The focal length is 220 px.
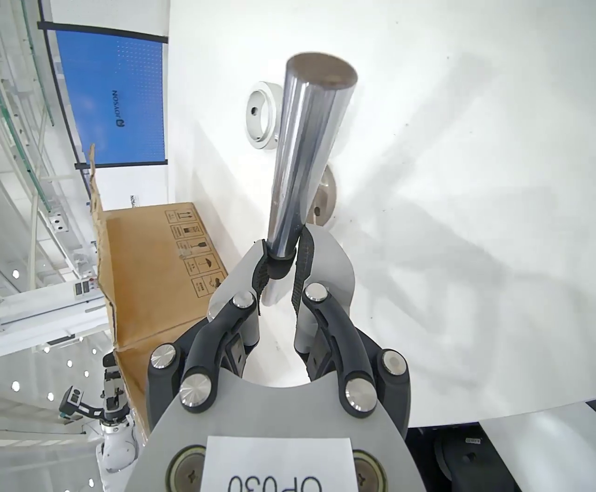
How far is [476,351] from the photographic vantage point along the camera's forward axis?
92 millimetres

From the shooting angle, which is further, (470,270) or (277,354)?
(277,354)

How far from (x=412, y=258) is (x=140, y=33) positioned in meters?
3.12

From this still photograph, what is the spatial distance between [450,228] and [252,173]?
0.596 ft

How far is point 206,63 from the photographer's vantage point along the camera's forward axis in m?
0.26

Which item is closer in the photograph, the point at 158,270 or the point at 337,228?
the point at 337,228

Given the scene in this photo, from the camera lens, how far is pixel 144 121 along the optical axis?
102.29 inches

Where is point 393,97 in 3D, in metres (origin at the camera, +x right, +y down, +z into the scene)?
(0.051, -0.067, 0.101)

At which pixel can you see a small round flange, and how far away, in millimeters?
(326, 195), 143 millimeters

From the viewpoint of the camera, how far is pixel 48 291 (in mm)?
3281

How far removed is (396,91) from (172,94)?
462 mm

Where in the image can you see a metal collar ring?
[262,121]

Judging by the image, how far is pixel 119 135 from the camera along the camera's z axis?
2563 millimetres

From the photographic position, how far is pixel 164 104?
256.6 centimetres

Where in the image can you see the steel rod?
(301, 153)

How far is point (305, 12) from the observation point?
0.13 meters

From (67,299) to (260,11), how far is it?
486.3 centimetres

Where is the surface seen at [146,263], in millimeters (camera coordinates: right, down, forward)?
(-203, 39, 321)

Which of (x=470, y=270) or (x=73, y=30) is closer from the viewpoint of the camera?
(x=470, y=270)

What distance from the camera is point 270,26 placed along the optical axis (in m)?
0.16
